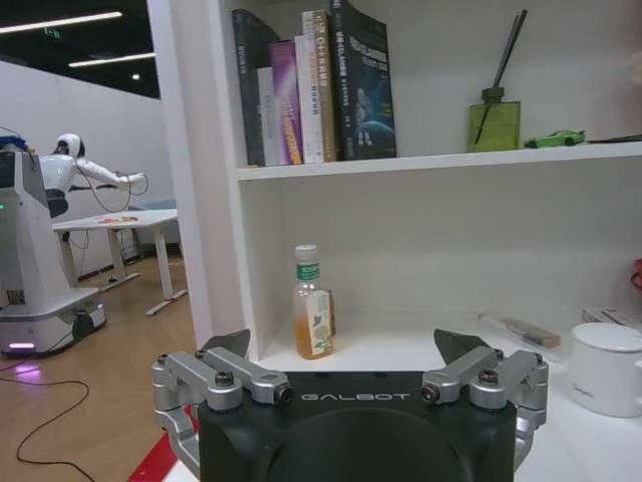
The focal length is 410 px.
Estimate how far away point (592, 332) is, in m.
0.540
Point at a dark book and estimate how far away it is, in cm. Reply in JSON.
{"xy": [362, 60], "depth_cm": 68.7}
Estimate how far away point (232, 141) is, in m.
0.639
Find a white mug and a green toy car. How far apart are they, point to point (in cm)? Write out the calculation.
White mug: at (605, 371), depth ~ 51.2 cm
Green toy car: at (563, 138), depth ~ 55.2 cm
Offset across the image ~ 30.6 cm
Depth offset = 55.2 - 51.2 = 4.0 cm
Distance = sqrt(offset across the image**2 + depth offset**2) = sqrt(30.6**2 + 4.0**2) = 30.9 cm
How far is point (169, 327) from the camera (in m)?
2.789
